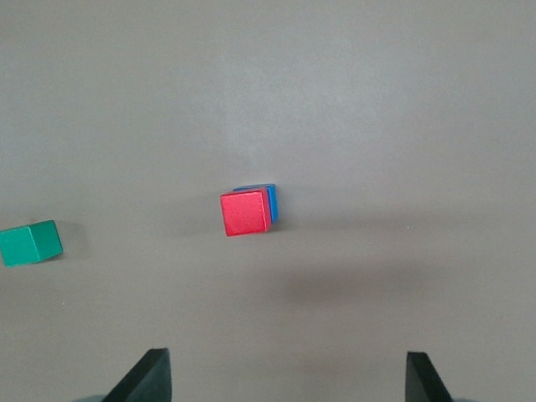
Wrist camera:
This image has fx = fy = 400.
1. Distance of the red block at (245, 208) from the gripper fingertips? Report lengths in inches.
Around 12.4 inches.
